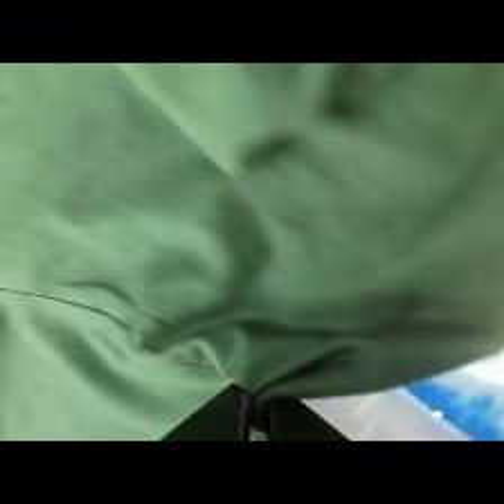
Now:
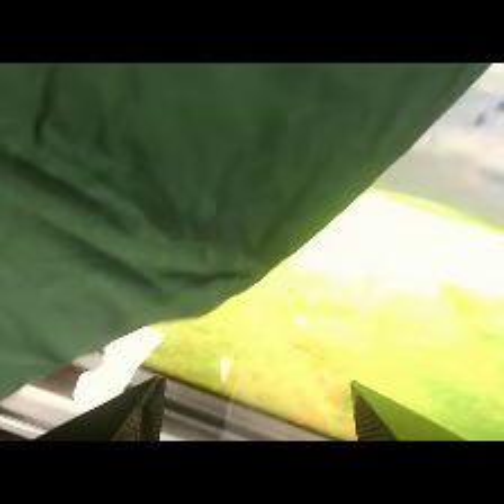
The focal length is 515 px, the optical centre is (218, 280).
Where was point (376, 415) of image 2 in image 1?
on the gripper
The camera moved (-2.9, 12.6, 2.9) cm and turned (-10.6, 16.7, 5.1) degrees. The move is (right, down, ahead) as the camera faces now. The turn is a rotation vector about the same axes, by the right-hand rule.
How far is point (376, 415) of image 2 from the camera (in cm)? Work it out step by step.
In image 1: it moves with the camera, so can't triangulate
Estimated depth ≈ 15.9 cm
